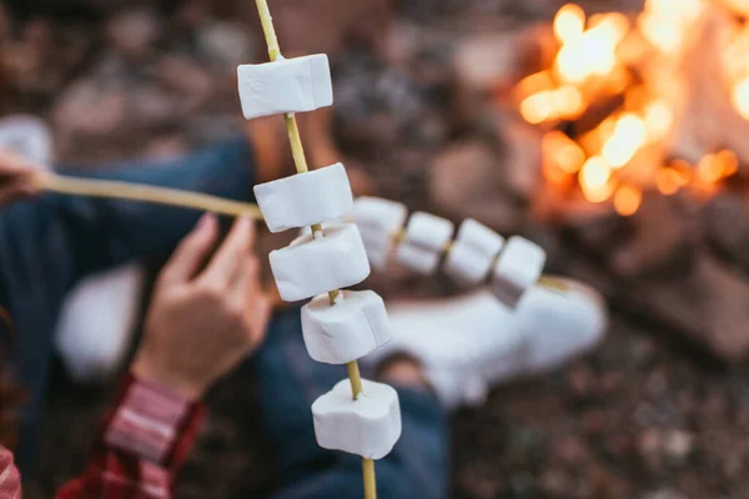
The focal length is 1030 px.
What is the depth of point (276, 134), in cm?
86.7
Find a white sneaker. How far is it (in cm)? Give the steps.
Pixel: (492, 337)
Opposite edges: (362, 359), (604, 319)
Span in pixels = √((604 − 362)² + (359 − 319)²) = 245 px
Real span ≈ 20.8 cm
Distance from the camera = focal length × real span / span in pixels = 1030 × 20.8 / 245 = 87.4 cm
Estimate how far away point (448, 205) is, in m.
1.007
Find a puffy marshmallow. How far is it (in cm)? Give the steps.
Pixel: (305, 198)
Opposite edges: (260, 210), (350, 187)
Span in pixels = √((350 − 260)² + (210 − 187)²) = 93 px
Real span ≈ 3.9 cm
Distance from the camera = focal length × real span / span in pixels = 1030 × 3.9 / 93 = 43.2 cm
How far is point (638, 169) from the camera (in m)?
0.852
